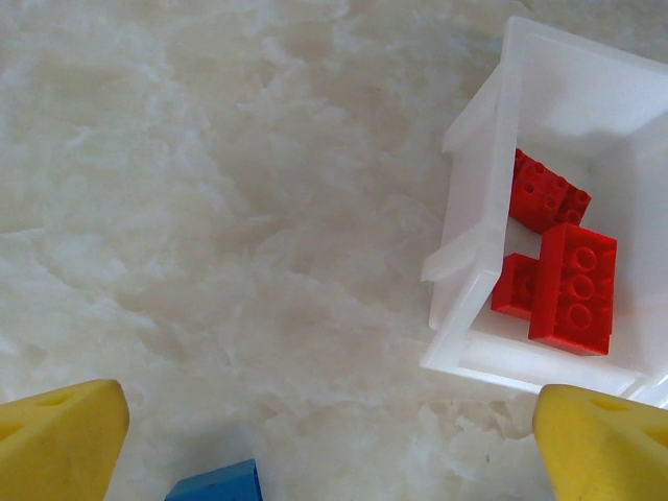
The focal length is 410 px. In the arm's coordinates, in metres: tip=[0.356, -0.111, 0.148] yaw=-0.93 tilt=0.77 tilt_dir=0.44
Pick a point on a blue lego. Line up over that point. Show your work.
Blue lego: at (214, 485)
Where the gripper would land: (282, 390)
Error right in the picture ≈ -0.030 m
Error up in the picture ≈ -0.039 m
Picture right, in the arm's axes = (cos(yaw), sin(yaw)) = (cos(-0.93), sin(-0.93)) = (0.598, -0.802)
Picture up, in the arm's axes = (-sin(yaw), cos(yaw)) = (0.802, 0.598)
Move = error right × picture right + error up × picture up = -0.030 × (0.598, -0.802) + (-0.039) × (0.802, 0.598) = (-0.049, 0.001) m
New position = tip + move = (0.356, -0.111) + (-0.049, 0.001) = (0.307, -0.110) m
Distance to move = √((-0.049)² + 0.001²) = 0.049 m
Lined up before the move (within 0.02 m)? 0.049 ≥ 0.02, so no
